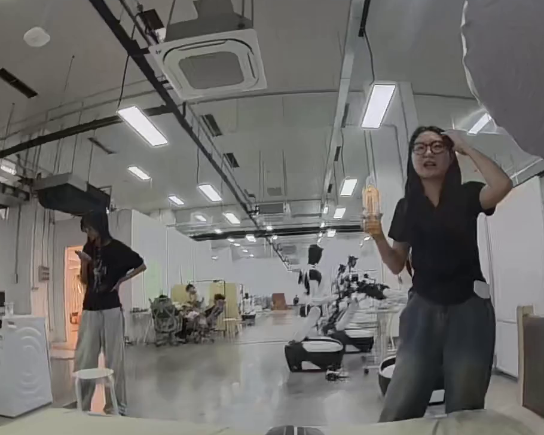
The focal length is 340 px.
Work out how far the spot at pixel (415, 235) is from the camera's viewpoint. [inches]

49

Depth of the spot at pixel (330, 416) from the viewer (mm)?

2266

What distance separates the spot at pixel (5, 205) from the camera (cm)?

655

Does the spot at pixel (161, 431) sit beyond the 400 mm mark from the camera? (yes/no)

Yes.

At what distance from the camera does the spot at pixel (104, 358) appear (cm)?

234

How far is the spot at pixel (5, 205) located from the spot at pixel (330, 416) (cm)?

826

